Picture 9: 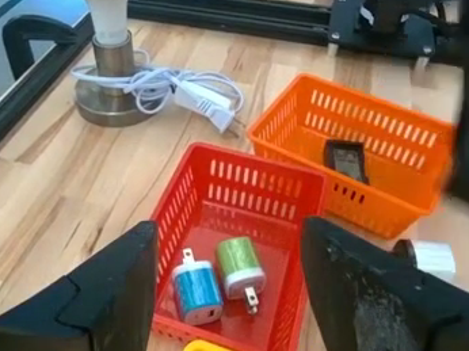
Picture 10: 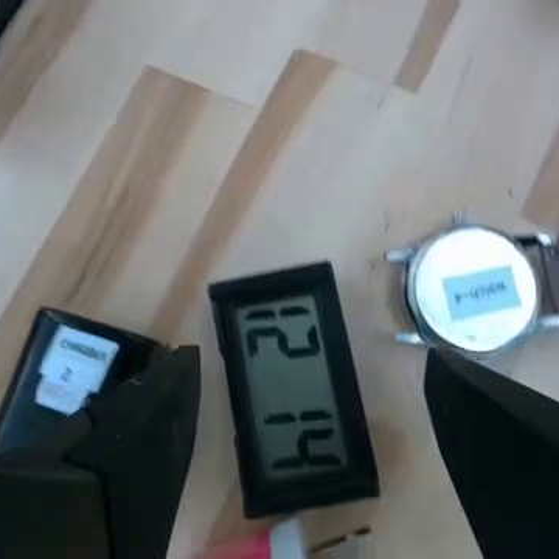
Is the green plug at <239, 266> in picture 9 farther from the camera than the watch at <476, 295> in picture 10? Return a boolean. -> True
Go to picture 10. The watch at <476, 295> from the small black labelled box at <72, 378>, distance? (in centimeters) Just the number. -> 10.6
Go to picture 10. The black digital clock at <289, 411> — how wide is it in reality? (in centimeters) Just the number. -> 3.3
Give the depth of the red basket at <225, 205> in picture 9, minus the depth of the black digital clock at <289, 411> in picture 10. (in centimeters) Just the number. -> 24.6
